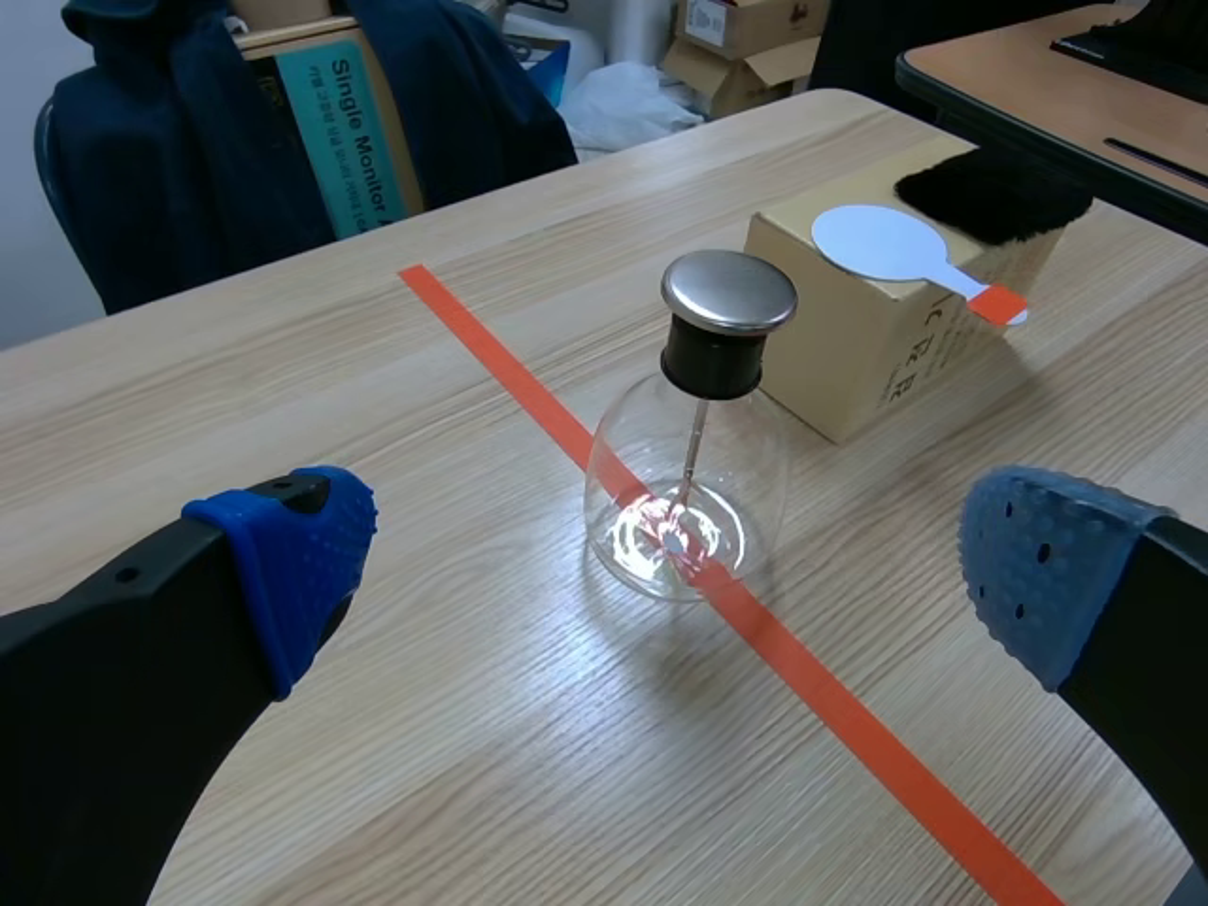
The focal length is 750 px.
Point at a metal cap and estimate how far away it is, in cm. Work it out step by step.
Pixel: (731, 293)
Edge pixels: (663, 293), (795, 293)
Size in pixels = 795 - 663 = 132 px
Physical size ≈ 4.8 cm
Depth = focal length × physical size / size in pixels = 750 × 4.8 / 132 = 27.3 cm
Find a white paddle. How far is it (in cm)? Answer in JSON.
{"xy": [878, 244], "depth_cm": 37.8}
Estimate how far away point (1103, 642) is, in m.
0.083
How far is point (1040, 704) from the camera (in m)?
0.326
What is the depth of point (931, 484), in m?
0.411
